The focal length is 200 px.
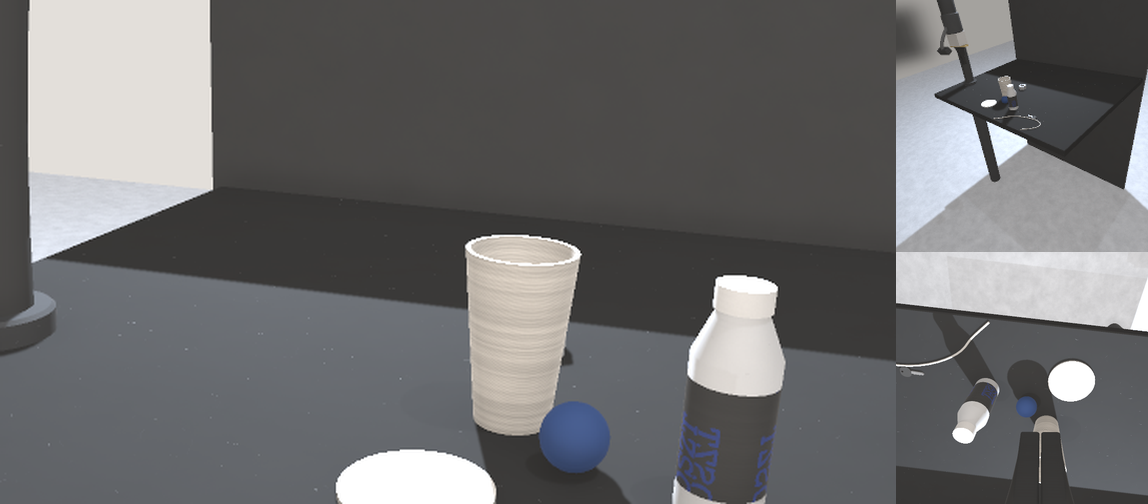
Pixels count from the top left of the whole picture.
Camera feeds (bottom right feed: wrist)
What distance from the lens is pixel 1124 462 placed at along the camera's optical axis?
0.457m

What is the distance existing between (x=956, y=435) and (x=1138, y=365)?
1.030 ft

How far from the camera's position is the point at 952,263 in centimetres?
114.9

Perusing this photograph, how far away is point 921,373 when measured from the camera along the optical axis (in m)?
0.399

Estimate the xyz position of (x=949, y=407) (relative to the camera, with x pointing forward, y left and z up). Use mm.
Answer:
(436, 149, -61)

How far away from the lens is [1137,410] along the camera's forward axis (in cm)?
38.3

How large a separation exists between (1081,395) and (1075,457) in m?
0.178

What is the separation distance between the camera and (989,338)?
35.0 cm

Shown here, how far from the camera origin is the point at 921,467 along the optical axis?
0.550 metres

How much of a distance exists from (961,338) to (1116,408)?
0.316m

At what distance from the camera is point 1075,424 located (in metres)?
0.418

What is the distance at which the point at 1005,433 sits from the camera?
454mm

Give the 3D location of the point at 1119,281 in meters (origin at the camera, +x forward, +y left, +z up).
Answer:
(1.076, -0.531, 0.525)

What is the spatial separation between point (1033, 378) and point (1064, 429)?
0.459 feet

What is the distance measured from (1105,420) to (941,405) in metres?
0.339

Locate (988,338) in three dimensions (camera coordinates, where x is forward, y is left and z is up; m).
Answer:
(0.350, 0.056, 0.067)

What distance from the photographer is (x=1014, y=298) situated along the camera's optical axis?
3.915 feet

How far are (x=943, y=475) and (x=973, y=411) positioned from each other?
0.348 metres
